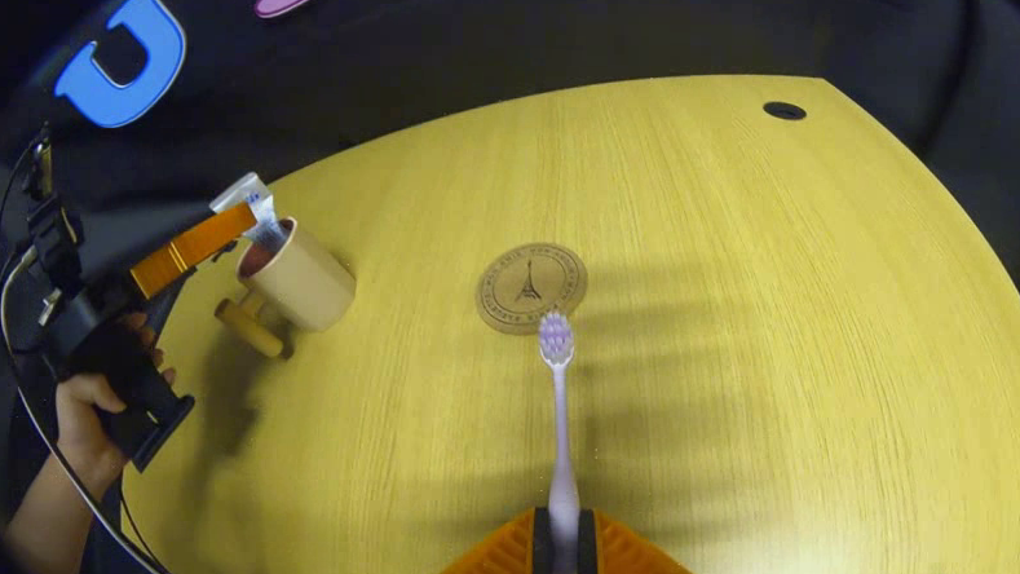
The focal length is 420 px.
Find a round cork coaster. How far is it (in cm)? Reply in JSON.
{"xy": [530, 283], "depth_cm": 32.3}
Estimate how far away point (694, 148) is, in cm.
37.0
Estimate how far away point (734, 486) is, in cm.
21.2
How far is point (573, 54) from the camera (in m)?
0.42
